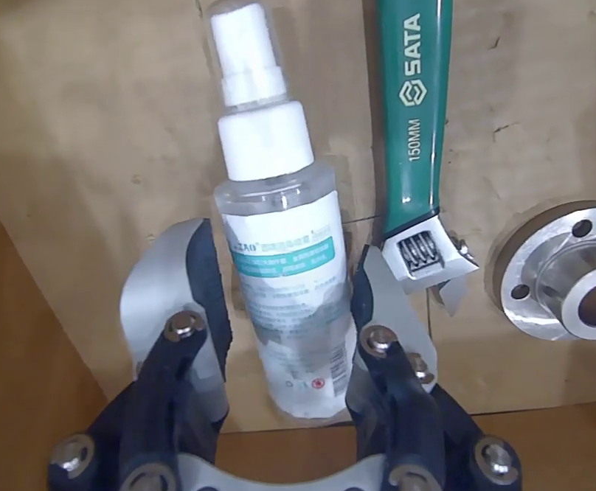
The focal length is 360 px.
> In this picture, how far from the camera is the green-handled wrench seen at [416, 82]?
4.0 inches
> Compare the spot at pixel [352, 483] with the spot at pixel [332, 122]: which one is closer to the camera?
the spot at pixel [352, 483]
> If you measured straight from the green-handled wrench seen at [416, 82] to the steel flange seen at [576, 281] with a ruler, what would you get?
3.2 inches
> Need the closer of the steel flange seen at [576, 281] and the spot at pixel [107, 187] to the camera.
the steel flange seen at [576, 281]
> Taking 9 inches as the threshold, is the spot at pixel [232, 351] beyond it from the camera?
no
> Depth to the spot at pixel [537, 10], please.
4.0 inches
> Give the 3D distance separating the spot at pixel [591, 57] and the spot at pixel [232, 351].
7.0 inches
